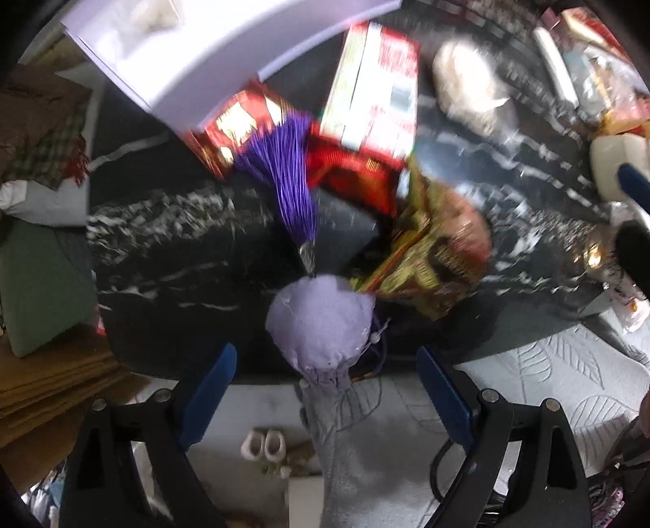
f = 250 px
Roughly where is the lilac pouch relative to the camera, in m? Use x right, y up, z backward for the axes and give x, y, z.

(-0.004, -0.024, -0.129)

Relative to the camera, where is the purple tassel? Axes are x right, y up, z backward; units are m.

(-0.025, 0.059, -0.113)

